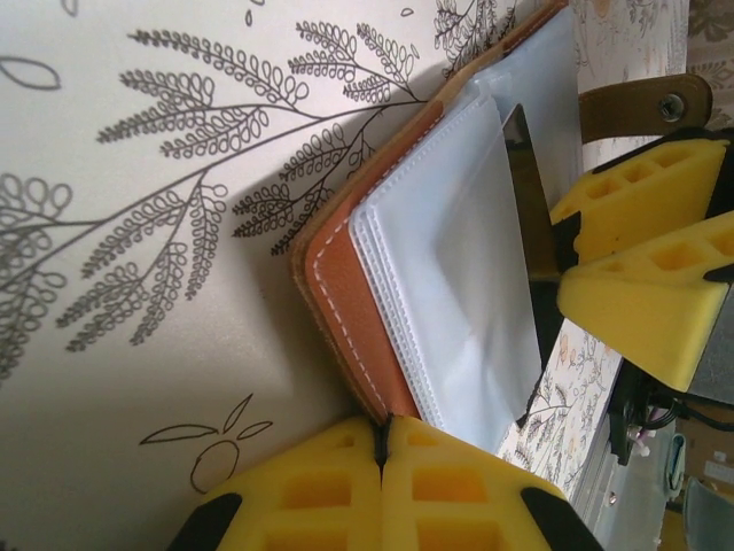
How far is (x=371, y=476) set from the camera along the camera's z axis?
6.7cm

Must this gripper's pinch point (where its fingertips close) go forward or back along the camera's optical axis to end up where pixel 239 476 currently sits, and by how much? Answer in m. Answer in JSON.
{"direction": "back", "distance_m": 0.025}

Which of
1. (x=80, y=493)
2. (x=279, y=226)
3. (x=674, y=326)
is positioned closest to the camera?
(x=80, y=493)

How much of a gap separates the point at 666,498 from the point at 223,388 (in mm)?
901

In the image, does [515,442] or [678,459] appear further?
[678,459]

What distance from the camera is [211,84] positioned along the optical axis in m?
0.064

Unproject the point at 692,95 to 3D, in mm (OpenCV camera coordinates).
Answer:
(114, -64, 156)

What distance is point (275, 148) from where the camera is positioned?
0.074m

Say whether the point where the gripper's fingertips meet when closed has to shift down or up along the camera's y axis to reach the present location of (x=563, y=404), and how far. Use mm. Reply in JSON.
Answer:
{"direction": "down", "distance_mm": 30}

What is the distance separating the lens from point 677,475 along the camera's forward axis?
70.0 cm

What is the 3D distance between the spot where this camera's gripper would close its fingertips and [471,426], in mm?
35

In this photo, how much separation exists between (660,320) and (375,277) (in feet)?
0.267

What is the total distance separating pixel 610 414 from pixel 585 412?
79mm

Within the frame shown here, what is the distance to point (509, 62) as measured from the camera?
0.120 metres

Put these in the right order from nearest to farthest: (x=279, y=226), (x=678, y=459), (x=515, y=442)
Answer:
(x=279, y=226)
(x=515, y=442)
(x=678, y=459)

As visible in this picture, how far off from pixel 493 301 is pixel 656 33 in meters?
0.333

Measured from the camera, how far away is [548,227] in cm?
14.2

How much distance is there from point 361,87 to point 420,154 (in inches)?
0.72

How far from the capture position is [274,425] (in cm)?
7.9

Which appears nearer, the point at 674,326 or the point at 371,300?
the point at 371,300

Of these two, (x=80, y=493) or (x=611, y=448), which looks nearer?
(x=80, y=493)

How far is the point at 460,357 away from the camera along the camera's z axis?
0.351ft

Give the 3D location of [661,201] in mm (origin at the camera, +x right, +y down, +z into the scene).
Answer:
(95, -24, 145)

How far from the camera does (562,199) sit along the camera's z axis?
16.3 centimetres

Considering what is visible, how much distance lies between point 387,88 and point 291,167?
0.033 m

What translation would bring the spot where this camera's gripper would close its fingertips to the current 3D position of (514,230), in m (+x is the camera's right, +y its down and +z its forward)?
(0.038, -0.047, 0.032)

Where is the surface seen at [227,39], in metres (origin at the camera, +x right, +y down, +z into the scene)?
(-0.021, -0.035, 0.065)
